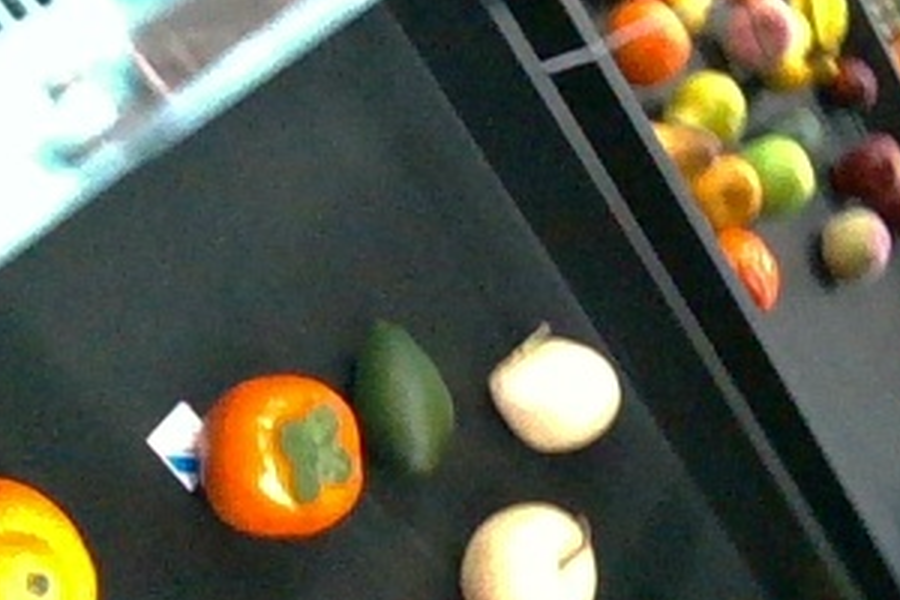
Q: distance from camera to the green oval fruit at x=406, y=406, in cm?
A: about 70.2 cm
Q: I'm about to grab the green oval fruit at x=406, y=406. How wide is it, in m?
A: about 0.066 m
